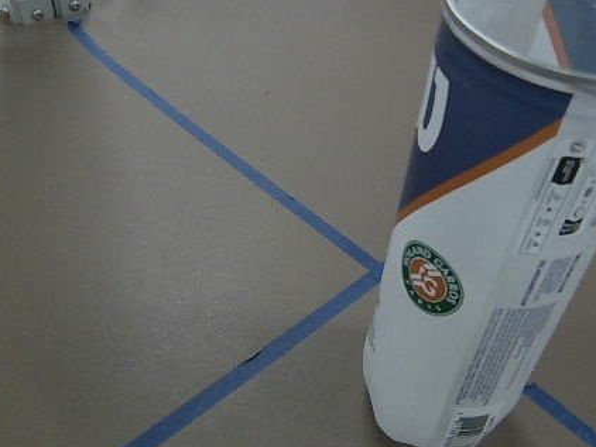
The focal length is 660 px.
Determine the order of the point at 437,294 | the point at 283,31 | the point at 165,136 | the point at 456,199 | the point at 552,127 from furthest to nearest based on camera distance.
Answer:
the point at 283,31, the point at 165,136, the point at 437,294, the point at 456,199, the point at 552,127

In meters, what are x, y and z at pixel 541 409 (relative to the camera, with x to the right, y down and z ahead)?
(0.125, 0.096, 0.329)

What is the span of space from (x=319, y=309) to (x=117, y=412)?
0.116 meters

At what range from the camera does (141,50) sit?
0.549m

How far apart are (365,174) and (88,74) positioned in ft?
0.760

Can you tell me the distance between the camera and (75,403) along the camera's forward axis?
320mm

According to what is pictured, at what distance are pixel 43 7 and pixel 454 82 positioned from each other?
470mm

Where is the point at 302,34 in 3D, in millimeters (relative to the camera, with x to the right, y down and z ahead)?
(5, -170, 589)

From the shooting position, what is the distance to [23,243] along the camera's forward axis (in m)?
0.390

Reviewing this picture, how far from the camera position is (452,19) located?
0.585 feet

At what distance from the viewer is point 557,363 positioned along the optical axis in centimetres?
35.0

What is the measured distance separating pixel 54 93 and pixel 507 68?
40.9cm

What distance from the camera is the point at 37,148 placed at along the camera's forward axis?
451mm

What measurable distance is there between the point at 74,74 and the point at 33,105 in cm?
4.7

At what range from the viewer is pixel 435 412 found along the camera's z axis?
273 mm

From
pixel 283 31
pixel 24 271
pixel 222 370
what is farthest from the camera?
pixel 283 31

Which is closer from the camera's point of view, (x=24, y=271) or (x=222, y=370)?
(x=222, y=370)

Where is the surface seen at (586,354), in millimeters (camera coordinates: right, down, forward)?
(161, 73, 355)

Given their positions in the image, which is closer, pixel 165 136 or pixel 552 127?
pixel 552 127

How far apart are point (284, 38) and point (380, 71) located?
9.2 centimetres

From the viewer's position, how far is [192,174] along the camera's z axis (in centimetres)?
44.3

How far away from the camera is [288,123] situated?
1.614 feet
